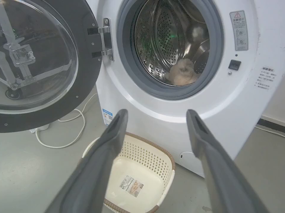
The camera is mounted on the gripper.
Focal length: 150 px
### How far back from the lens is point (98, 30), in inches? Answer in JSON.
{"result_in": 18.9}

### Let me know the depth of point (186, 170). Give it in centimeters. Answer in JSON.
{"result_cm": 62.5}

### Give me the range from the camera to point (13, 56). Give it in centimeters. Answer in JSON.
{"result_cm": 33.6}

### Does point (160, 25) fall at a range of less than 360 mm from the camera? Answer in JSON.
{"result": false}

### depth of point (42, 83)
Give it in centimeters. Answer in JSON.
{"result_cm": 39.5}

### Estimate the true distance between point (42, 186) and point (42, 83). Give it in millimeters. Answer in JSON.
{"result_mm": 445}

